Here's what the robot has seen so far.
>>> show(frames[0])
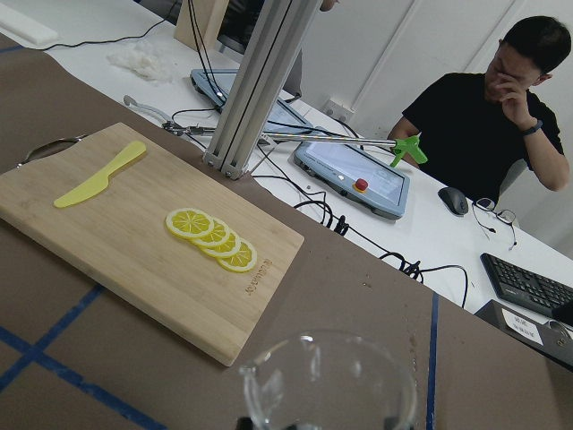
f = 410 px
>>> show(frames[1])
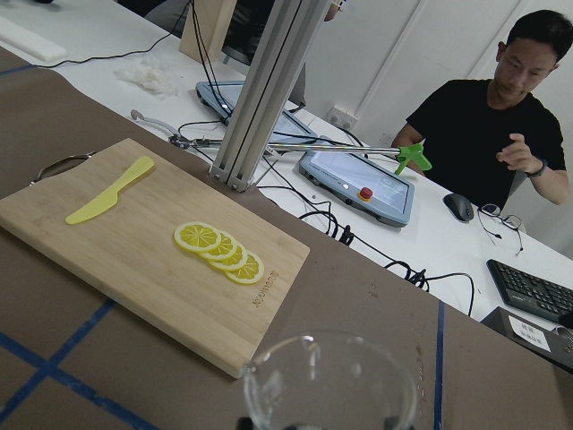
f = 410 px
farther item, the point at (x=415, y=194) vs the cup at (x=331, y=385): the point at (x=415, y=194)
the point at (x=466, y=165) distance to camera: 59.5 inches
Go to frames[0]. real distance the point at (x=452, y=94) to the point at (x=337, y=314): 48.9 inches
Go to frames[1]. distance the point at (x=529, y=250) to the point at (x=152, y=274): 45.0 inches
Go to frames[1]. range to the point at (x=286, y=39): 20.9 inches
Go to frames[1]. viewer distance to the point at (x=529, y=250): 47.9 inches
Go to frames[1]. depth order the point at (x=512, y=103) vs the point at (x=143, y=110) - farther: the point at (x=512, y=103)
